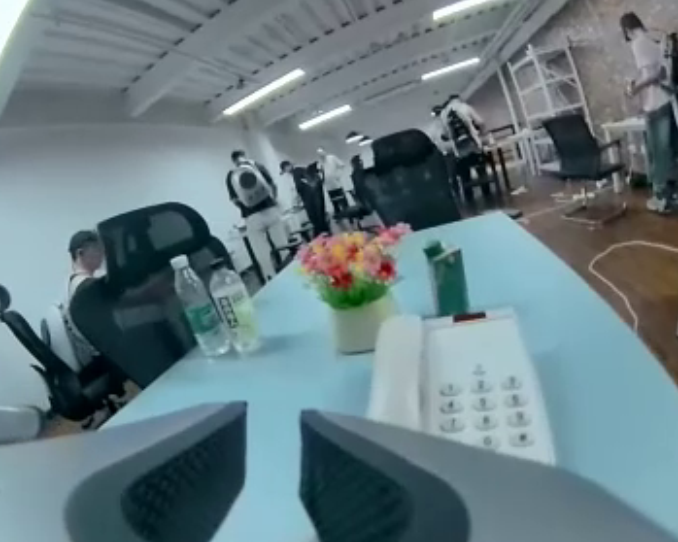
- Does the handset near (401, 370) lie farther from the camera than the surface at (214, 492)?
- Yes
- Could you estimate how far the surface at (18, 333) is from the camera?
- 35.4 inches
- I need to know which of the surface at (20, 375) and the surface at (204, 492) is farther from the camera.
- The surface at (20, 375)
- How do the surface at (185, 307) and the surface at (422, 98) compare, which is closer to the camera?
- The surface at (185, 307)
